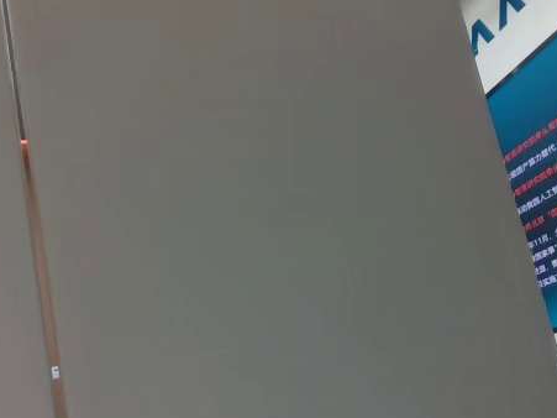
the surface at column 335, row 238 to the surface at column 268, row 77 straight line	140 mm
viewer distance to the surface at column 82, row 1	563 mm
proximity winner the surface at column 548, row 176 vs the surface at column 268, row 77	The surface at column 268, row 77
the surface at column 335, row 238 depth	579 mm
